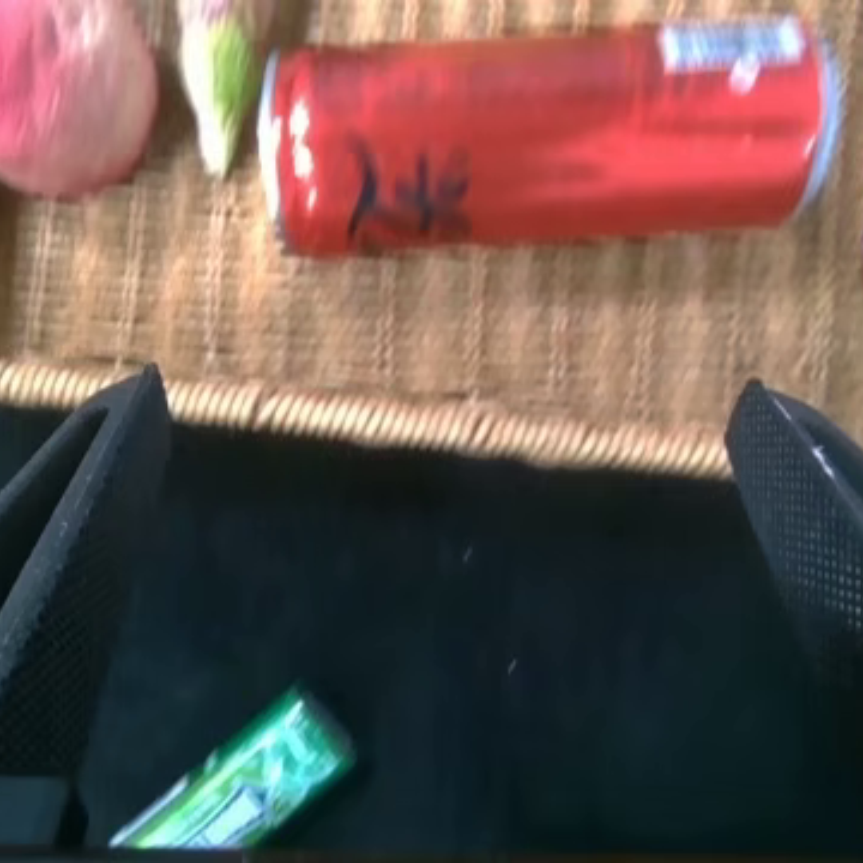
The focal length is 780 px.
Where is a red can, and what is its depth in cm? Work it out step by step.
Pixel: (552, 133)
Edge pixels: (268, 156), (825, 118)
Span in pixels = √((825 − 268)² + (156 − 118)²) = 558 px
Real span ≈ 14.7 cm
Depth = focal length × real span ÷ span in pixels = 780 × 14.7 ÷ 558 = 20.5 cm
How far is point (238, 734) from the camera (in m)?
0.24
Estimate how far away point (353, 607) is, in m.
0.26
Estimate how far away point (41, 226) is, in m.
0.27
